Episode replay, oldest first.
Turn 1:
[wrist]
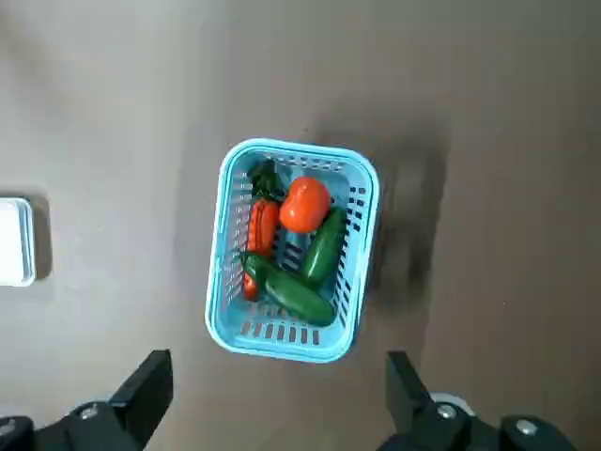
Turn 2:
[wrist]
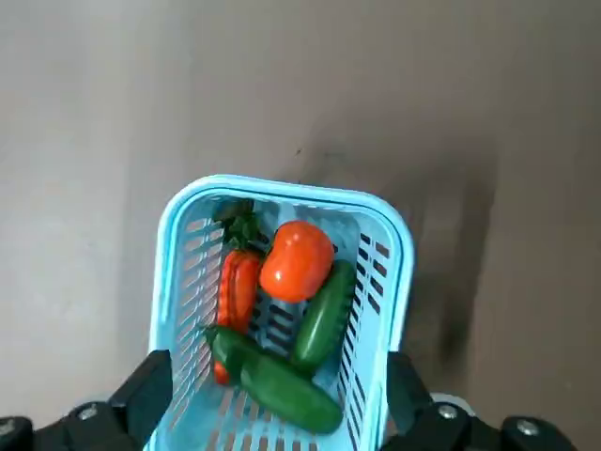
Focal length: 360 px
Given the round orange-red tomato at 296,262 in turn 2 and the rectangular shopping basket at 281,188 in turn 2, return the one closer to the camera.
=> the rectangular shopping basket
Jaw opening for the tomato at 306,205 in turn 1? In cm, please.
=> 6.5 cm
